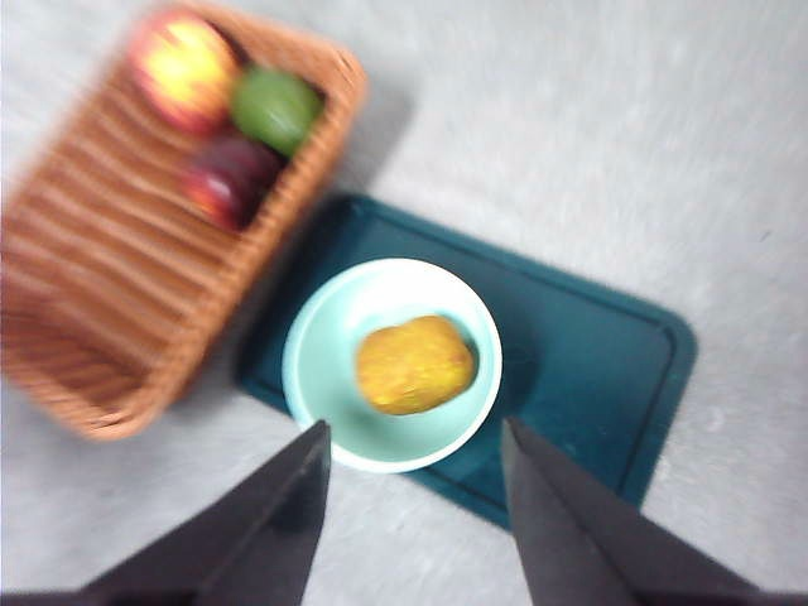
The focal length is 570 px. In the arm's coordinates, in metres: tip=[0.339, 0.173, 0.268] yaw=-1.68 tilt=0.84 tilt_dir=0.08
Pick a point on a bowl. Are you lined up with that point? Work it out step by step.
Bowl: at (326, 392)
Where the gripper would land, going straight down: (496, 527)
Offset right in the picture ≈ -0.095 m
Offset up in the picture ≈ 0.073 m
Picture right, in the arm's axes = (cos(yaw), sin(yaw)) = (cos(-1.68), sin(-1.68)) = (-0.109, -0.994)
Picture up, in the arm's axes = (-sin(yaw), cos(yaw)) = (0.994, -0.109)
Move = offset right * picture right + offset up * picture up = -0.095 * (-0.109, -0.994) + 0.073 * (0.994, -0.109) = (0.083, 0.086) m
Target = tip + move = (0.339, 0.173) + (0.083, 0.086) = (0.422, 0.259) m
Distance to move = sqrt(0.083^2 + 0.086^2) = 0.120 m
Lined up (within 0.02 m)? 0.120 >= 0.02, so no
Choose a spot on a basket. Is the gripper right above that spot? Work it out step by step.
Basket: at (115, 317)
Where the gripper would land, going straight down: (496, 527)
Offset right in the picture ≈ -0.260 m
Offset up in the picture ≈ 0.139 m
Picture right, in the arm's axes = (cos(yaw), sin(yaw)) = (cos(-1.68), sin(-1.68)) = (-0.109, -0.994)
Picture up, in the arm's axes = (-sin(yaw), cos(yaw)) = (0.994, -0.109)
Move = offset right * picture right + offset up * picture up = -0.260 * (-0.109, -0.994) + 0.139 * (0.994, -0.109) = (0.167, 0.243) m
Target = tip + move = (0.339, 0.173) + (0.167, 0.243) = (0.506, 0.416) m
Distance to move = sqrt(0.167^2 + 0.243^2) = 0.295 m
Lined up (within 0.02 m)? 0.295 >= 0.02, so no
